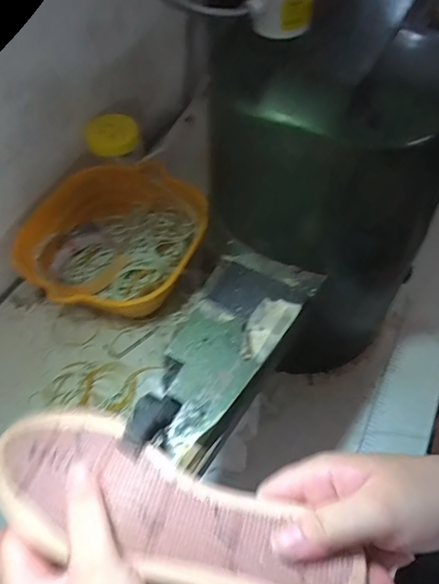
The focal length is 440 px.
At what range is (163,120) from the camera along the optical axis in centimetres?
73.1

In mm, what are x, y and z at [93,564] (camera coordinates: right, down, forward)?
(-63, 137, 228)

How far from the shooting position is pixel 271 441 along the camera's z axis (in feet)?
1.511

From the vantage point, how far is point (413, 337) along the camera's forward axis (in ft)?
1.730

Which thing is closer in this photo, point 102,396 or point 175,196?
point 102,396

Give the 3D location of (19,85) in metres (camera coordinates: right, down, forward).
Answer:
(-0.222, -0.231, 0.490)

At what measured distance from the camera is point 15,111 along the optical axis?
1.622ft

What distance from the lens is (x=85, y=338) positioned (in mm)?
534

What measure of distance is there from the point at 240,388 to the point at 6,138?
38.8cm

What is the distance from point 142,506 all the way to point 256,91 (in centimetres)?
26.9

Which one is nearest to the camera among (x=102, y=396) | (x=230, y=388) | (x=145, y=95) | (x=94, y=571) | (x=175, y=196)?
(x=94, y=571)

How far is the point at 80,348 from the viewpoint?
52.9 cm

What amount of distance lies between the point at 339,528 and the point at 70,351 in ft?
1.237

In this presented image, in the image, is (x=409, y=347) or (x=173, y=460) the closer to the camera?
(x=173, y=460)

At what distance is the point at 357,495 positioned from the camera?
246mm

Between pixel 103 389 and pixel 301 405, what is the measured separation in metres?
0.220

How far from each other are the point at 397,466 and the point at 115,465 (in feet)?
0.559

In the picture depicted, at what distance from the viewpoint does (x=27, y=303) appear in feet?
1.842

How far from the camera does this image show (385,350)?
53.7 cm

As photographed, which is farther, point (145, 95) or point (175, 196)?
point (145, 95)

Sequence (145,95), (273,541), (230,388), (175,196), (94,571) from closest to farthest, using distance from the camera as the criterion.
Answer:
(94,571) < (273,541) < (230,388) < (175,196) < (145,95)

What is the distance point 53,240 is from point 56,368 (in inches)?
6.23

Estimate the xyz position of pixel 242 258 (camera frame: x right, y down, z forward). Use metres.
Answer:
(0.020, -0.029, 0.371)
